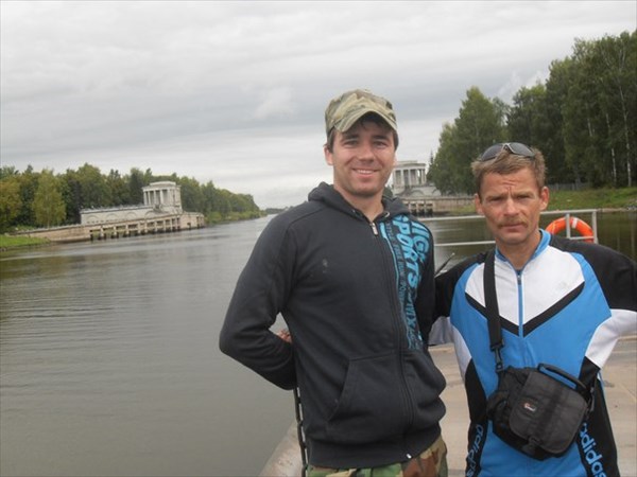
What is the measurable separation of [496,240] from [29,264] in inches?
1938

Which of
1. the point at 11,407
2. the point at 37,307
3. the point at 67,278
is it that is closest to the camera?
the point at 11,407

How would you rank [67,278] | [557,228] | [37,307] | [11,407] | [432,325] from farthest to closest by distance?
[67,278] > [37,307] > [11,407] > [557,228] > [432,325]

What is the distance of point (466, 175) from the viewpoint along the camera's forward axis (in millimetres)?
63625

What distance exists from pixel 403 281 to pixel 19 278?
3552cm

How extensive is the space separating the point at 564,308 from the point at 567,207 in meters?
50.6

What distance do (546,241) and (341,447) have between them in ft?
3.39

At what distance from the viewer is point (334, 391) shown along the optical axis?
2125 millimetres

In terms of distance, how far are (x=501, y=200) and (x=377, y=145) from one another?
0.49 meters

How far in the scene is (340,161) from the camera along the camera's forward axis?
7.32 feet

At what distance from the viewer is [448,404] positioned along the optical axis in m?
4.84

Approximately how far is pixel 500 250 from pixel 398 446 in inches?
31.1

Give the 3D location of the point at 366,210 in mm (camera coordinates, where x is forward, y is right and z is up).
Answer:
(2254, 171, 100)

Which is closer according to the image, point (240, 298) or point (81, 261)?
point (240, 298)

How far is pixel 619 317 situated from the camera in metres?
2.20

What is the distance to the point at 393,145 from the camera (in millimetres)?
2299

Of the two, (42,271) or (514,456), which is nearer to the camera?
(514,456)

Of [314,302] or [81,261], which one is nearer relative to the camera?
[314,302]

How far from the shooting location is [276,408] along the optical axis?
27.9 ft

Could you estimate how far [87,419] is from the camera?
868 cm

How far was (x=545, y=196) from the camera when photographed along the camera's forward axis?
2357mm

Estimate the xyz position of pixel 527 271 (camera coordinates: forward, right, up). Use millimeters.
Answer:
(2254, 739, -118)

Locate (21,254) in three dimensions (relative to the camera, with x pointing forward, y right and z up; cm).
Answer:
(6391, -2979, -165)
